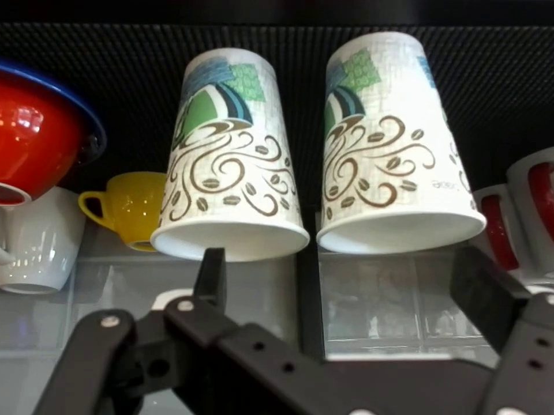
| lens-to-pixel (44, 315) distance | 45.5 cm. |
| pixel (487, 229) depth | 44.1 cm. |
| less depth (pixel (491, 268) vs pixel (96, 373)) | Pixel (96, 373). |
